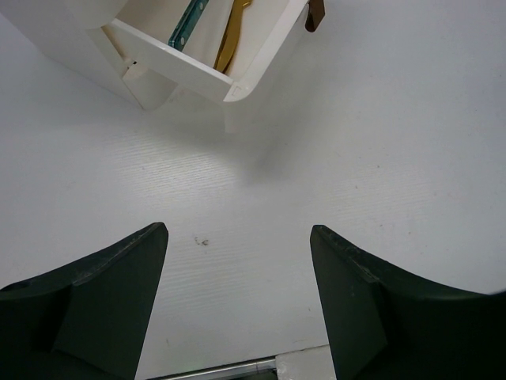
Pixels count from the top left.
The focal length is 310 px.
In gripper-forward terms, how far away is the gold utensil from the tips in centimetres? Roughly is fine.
It's 24 cm.
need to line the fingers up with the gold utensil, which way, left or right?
Left, no doubt.
